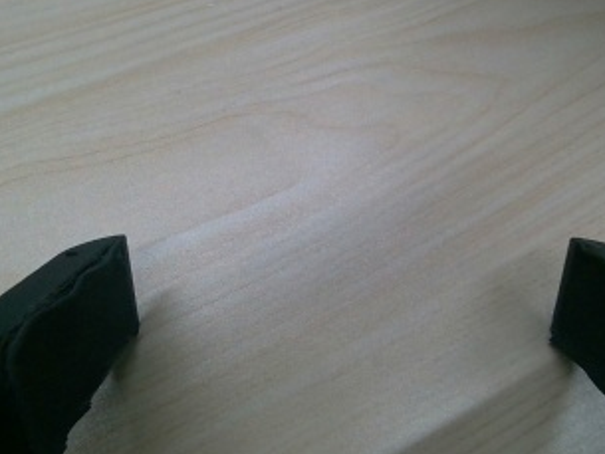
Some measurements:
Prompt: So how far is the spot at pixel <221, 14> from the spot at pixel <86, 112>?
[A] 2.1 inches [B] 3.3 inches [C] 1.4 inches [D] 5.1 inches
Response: A

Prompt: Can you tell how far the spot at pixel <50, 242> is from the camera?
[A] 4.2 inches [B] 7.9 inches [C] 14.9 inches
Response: A

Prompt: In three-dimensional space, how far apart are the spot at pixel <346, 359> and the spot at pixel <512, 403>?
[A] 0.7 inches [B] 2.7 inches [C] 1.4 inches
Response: C

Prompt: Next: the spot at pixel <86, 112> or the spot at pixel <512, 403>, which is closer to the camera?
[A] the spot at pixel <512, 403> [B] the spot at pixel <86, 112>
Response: A

